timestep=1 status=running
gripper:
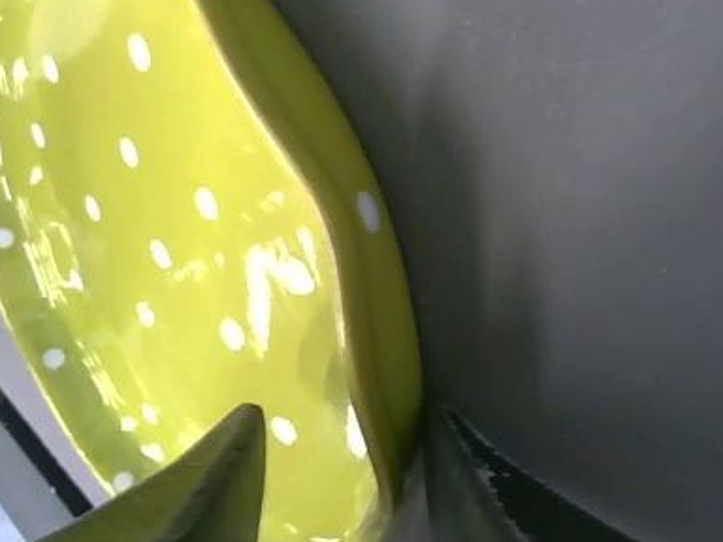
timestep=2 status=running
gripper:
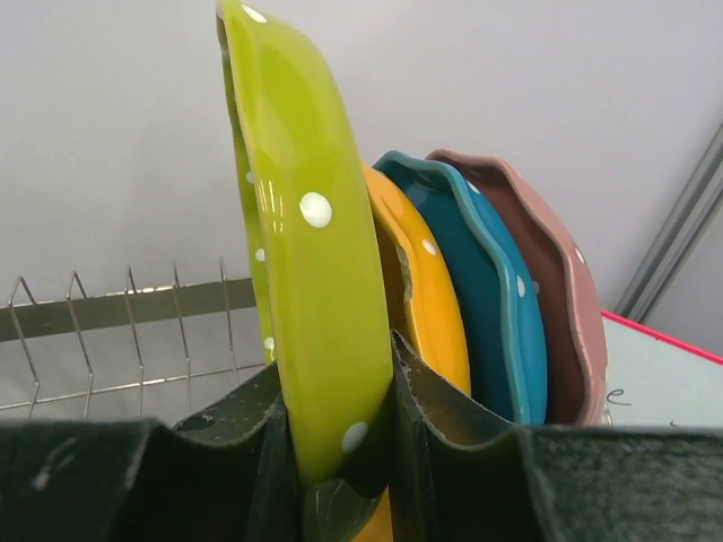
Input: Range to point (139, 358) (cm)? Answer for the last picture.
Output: 38.3cm
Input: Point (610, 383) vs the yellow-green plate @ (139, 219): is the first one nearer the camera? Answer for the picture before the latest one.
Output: yes
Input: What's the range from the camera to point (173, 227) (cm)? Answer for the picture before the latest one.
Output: 18.0cm
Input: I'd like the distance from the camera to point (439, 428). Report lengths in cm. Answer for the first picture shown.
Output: 13.0cm
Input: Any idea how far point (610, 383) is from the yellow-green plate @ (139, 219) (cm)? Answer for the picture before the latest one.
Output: 12.6cm
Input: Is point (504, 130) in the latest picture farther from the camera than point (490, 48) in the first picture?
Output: yes
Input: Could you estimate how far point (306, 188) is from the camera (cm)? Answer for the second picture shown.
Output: 9.1cm
